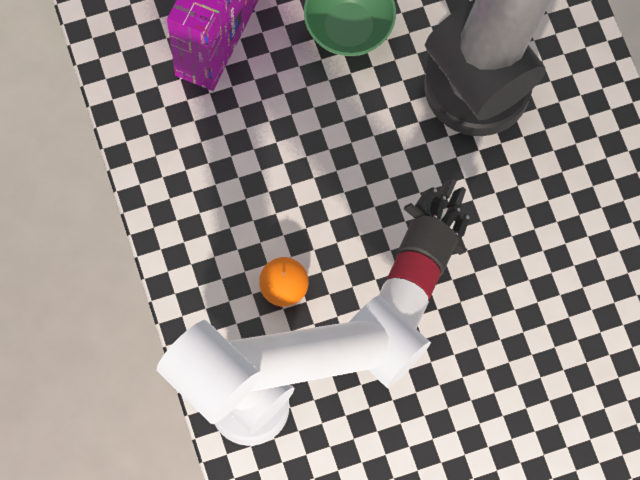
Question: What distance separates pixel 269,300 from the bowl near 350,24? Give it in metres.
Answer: Around 0.39m, point to point.

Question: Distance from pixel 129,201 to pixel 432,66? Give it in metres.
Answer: I'd say 0.42m.

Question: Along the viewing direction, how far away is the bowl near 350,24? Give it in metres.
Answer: 2.25m.

